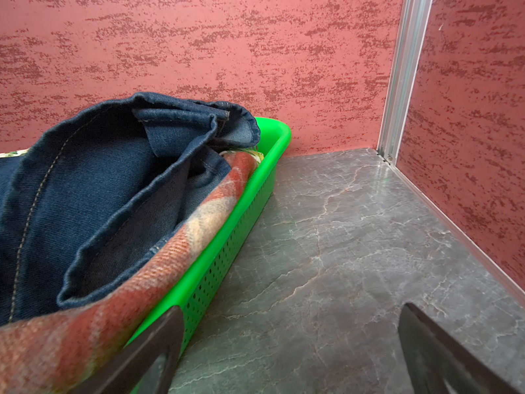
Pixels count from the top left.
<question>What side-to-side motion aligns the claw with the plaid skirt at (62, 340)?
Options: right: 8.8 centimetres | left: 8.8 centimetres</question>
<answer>left: 8.8 centimetres</answer>
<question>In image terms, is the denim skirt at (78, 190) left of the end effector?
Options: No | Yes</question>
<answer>Yes</answer>
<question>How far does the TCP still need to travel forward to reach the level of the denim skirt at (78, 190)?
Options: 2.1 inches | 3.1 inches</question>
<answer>3.1 inches</answer>
